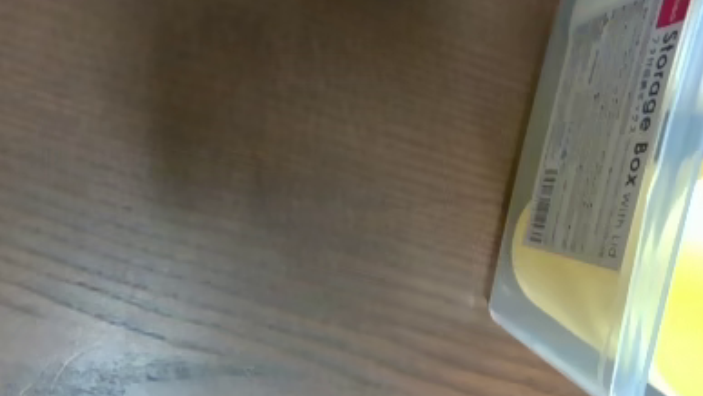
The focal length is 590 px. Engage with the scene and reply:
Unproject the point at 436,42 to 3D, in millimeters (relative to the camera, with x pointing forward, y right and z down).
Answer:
(236, 31, -58)

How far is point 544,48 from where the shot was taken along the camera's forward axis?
9.76 inches

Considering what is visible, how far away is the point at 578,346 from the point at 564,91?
0.095 m

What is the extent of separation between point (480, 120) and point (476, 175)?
2.1cm

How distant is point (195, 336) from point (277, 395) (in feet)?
0.133

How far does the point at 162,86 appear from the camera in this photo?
0.214 m

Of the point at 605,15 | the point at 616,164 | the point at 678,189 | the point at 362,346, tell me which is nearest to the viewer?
the point at 678,189

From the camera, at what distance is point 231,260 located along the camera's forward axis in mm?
223

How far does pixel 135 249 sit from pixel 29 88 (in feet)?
0.224

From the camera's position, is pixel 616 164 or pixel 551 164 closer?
pixel 616 164

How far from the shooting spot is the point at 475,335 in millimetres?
247

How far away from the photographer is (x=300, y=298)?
0.230 m

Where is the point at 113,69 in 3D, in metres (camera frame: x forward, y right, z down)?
(0.209, -0.086, -0.046)

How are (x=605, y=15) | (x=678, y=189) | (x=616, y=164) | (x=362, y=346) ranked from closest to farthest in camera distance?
(x=678, y=189) < (x=616, y=164) < (x=605, y=15) < (x=362, y=346)

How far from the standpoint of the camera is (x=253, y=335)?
0.742 ft

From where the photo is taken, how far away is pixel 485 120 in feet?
0.796

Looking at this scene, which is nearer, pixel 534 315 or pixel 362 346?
pixel 534 315

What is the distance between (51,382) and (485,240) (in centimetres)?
17.9

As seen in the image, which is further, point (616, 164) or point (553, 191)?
point (553, 191)

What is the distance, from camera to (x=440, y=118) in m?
0.238

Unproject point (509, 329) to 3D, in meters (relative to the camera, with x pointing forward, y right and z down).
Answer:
(0.243, 0.063, 0.053)

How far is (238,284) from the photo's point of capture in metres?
0.224
